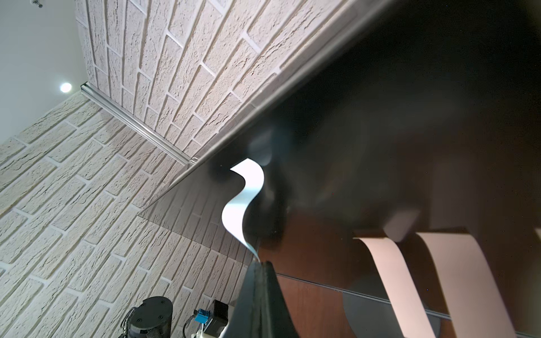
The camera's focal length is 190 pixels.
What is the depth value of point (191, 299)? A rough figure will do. Approximately 75 cm.
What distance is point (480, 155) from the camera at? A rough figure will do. Approximately 5 cm.
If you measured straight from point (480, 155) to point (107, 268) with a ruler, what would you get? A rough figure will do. Approximately 89 cm.
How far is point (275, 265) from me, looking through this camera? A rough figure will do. Approximately 34 cm.
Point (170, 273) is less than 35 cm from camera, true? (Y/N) N.
